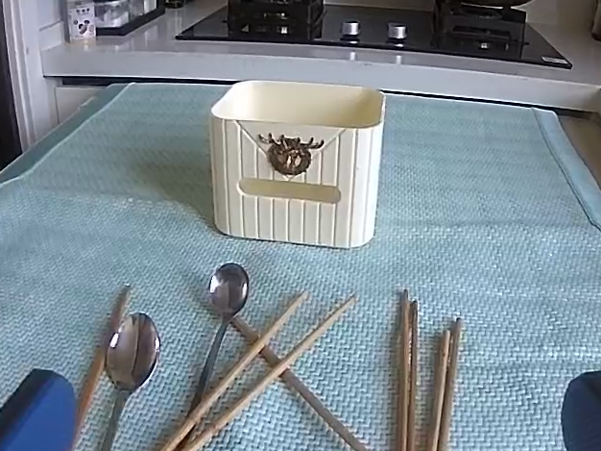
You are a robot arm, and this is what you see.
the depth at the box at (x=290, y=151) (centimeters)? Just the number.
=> 53
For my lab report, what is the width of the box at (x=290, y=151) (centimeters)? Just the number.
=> 16
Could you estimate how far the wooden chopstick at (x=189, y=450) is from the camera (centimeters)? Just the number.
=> 34
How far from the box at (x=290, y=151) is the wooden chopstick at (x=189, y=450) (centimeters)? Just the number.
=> 28
